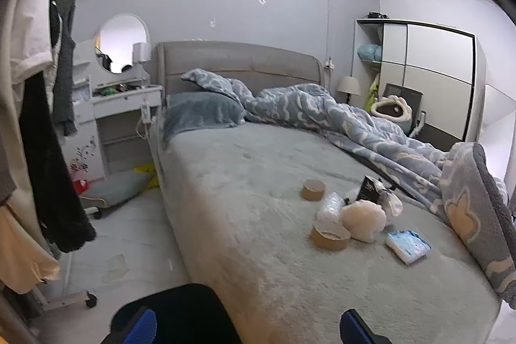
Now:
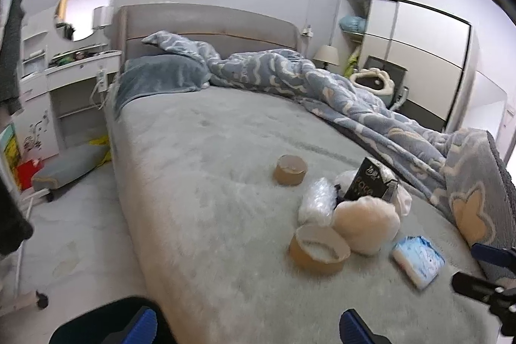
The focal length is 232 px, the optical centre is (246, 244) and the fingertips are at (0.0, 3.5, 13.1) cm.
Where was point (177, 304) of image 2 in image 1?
[234, 273]
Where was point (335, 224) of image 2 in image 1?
[340, 220]
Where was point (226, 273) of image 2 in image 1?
[269, 249]
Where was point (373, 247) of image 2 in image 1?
[367, 235]
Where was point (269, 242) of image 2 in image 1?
[296, 231]
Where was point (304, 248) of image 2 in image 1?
[319, 232]
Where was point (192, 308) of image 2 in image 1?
[246, 272]
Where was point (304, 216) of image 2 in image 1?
[320, 216]
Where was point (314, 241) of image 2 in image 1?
[326, 231]
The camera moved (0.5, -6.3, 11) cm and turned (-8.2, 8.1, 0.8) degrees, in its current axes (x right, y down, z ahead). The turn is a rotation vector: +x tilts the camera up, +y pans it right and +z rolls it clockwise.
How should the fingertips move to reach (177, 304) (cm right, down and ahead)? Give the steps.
Same point in image 1: (234, 273)
Lens distortion: small
With the camera's turn undone = (234, 273) rotated by (8.2, -8.1, -0.8) degrees = (201, 240)
Shift in y = 240 - 304 = -64 px
Pixels from centre = 240 - 244 = -4 px
Depth = (focal length · move down - pixels from centre · move ahead) / shift = (232 · (-6.3) - (-4) · 11) / (-64) = (-1461.6 - (-44)) / (-64) = -1417.6 / (-64) = 22.1 cm
Right of the camera ≈ -7.0 cm
Down from the camera ≈ 6.1 cm
From the fingertips = (right, down, depth) - fingertips = (-7.0, 6.1, 22.1) - (0.0, 3.5, 13.1) = (-7.0, 2.6, 9.0) cm
Between the fingers? no
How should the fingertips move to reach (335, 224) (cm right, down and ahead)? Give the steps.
Same point in image 1: (340, 220)
Lens distortion: small
With the camera's turn undone = (340, 220) rotated by (8.2, -8.1, -0.8) degrees = (305, 186)
Shift in y = 186 - 224 = -38 px
Pixels from centre = 186 - 244 = -58 px
Depth = (focal length · move down - pixels from centre · move ahead) / shift = (232 · (-6.3) - (-58) · 11) / (-38) = (-1461.6 - (-638)) / (-38) = -823.6 / (-38) = 21.7 cm
Right of the camera ≈ 8.8 cm
Down from the camera ≈ -1.9 cm
From the fingertips = (right, down, depth) - fingertips = (8.8, -1.9, 21.7) - (0.0, 3.5, 13.1) = (8.8, -5.4, 8.6) cm
Between the fingers? no
